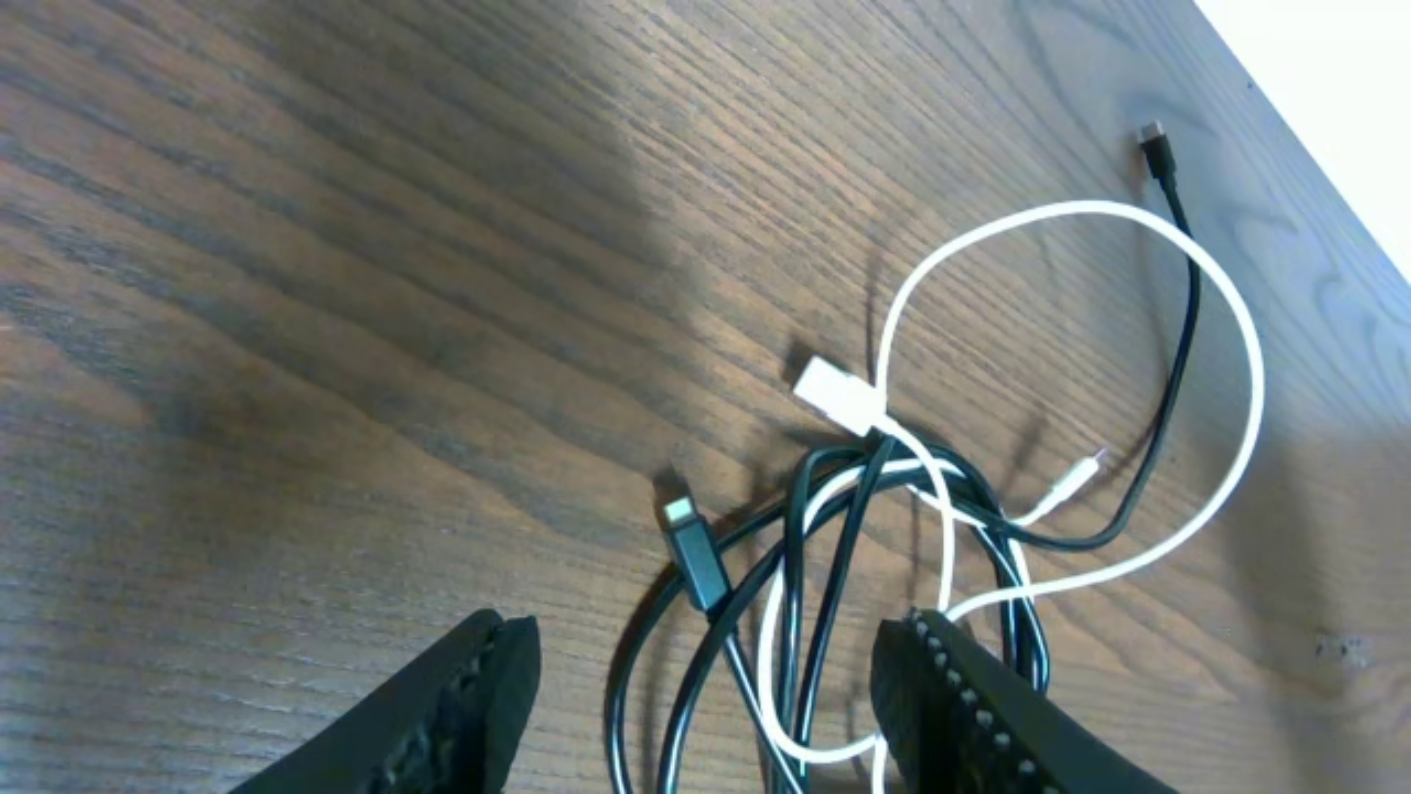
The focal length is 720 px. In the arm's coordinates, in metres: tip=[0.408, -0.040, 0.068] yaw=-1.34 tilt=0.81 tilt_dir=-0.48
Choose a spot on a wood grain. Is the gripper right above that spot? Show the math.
Wood grain: at (437, 245)
Where the gripper would land: (505, 584)
Gap right in the image ≈ -0.019 m
Gap up in the image ≈ 0.073 m
Image right, in the arm's axes = (cos(yaw), sin(yaw)) = (cos(-1.34), sin(-1.34)) = (0.229, -0.973)
Image up, in the arm's axes = (-sin(yaw), cos(yaw)) = (0.973, 0.229)
Move = gap right × image right + gap up × image up = -0.019 × (0.229, -0.973) + 0.073 × (0.973, 0.229) = (0.067, 0.035) m
New position = tip + move = (0.408, -0.040) + (0.067, 0.035) = (0.475, -0.005) m
Distance to move = √(0.067² + 0.035²) = 0.076 m
Lined up (within 0.02 m)? 0.076 ≥ 0.02, so no
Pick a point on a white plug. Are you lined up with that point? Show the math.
White plug: at (830, 389)
Where the gripper would land: (505, 584)
Gap right in the image ≈ 0.092 m
Gap up in the image ≈ 0.051 m
Image right, in the arm's axes = (cos(yaw), sin(yaw)) = (cos(-1.34), sin(-1.34)) = (0.229, -0.973)
Image up, in the arm's axes = (-sin(yaw), cos(yaw)) = (0.973, 0.229)
Move = gap right × image right + gap up × image up = 0.092 × (0.229, -0.973) + 0.051 × (0.973, 0.229) = (0.071, -0.078) m
New position = tip + move = (0.408, -0.040) + (0.071, -0.078) = (0.479, -0.118) m
Distance to move = √(0.071² + (-0.078)²) = 0.105 m
Lined up (within 0.02 m)? 0.105 ≥ 0.02, so no
